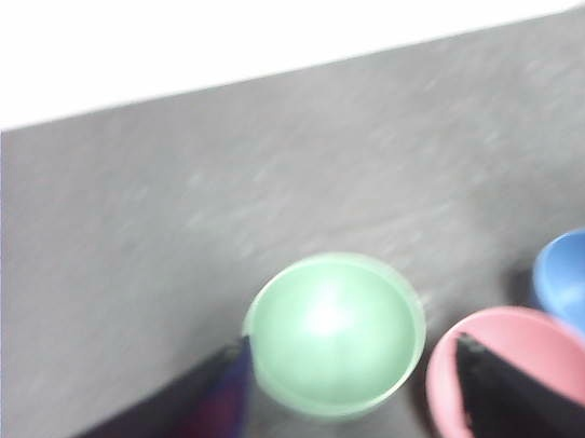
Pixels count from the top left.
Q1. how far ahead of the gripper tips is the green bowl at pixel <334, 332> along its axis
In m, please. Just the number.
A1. 0.317

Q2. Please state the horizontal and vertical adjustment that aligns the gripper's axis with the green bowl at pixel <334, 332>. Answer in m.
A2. 0.020 to the left, then 0.178 down

